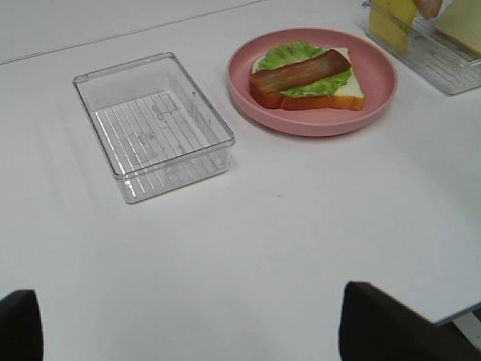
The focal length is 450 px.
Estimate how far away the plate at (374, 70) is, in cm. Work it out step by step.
Actual span ~ 20.4 cm
Opposite edges: (228, 82), (396, 82)
Span in pixels = 396 - 228 = 168 px
Depth = focal length * actual span / span in pixels = 450 * 20.4 / 168 = 54.6 cm
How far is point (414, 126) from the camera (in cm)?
54.1
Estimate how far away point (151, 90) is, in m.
0.601
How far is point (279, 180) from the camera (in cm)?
49.1
